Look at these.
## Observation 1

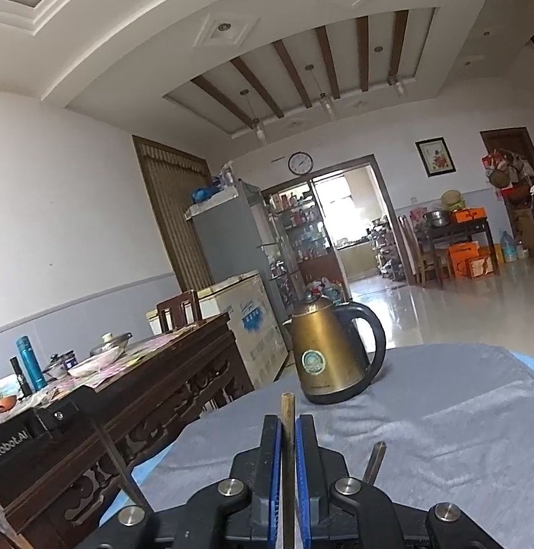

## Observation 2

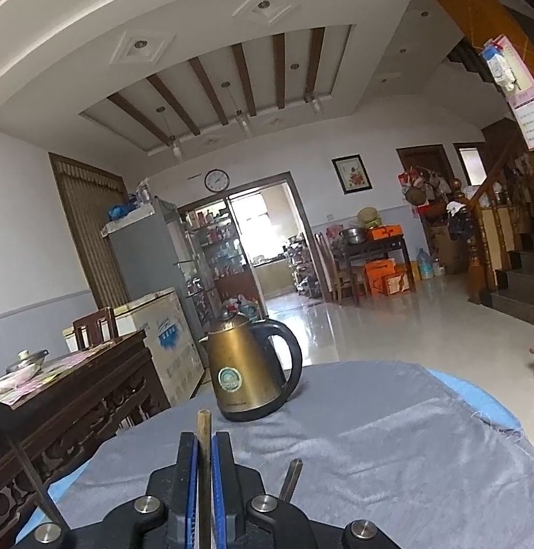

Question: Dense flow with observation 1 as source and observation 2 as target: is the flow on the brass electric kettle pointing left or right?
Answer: Left

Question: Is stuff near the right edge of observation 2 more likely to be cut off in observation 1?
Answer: Yes

